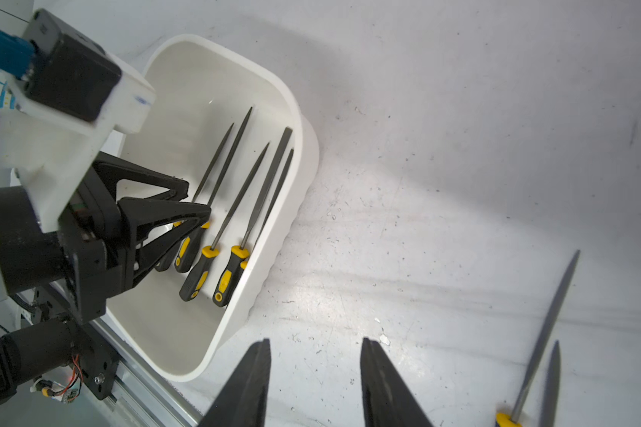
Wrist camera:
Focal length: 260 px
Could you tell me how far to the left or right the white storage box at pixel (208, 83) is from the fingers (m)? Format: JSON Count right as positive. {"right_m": -0.108}
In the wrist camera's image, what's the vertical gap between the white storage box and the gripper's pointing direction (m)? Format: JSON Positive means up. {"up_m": 0.079}
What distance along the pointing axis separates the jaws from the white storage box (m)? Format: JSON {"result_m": 0.211}
